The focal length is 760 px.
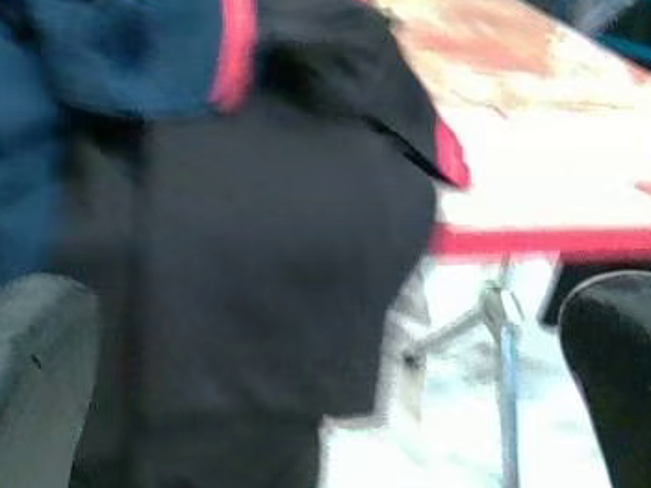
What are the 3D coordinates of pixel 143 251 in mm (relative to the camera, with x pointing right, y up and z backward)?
(-65, -3, -268)

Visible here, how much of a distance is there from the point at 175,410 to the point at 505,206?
0.574 ft

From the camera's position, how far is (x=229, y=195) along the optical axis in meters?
0.291

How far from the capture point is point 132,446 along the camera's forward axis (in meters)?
0.296

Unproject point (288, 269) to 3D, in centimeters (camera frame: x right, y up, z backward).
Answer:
(-1.4, -1.0, -28.4)

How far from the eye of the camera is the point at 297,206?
294 millimetres

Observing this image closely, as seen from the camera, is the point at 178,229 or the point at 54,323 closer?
the point at 54,323

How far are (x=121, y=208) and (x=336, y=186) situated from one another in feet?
0.279

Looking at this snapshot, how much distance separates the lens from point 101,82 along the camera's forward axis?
29.6cm

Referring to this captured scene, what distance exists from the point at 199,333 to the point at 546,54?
0.394m

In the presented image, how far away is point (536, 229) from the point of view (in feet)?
1.106

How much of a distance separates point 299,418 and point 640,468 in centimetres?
23.3

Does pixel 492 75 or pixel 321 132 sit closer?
pixel 321 132

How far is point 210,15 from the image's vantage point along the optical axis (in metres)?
0.341

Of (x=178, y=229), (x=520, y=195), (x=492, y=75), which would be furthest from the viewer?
(x=492, y=75)

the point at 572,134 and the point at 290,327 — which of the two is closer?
the point at 290,327

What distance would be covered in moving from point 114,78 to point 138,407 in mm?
131

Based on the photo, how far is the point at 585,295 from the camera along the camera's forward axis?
0.098 meters

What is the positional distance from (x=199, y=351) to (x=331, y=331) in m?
0.052

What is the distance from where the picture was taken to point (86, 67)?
0.299 metres

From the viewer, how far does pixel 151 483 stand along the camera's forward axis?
0.310 m

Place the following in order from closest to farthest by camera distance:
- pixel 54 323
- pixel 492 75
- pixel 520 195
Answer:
pixel 54 323
pixel 520 195
pixel 492 75

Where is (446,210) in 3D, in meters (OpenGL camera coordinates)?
(0.054, 0.015, -0.342)
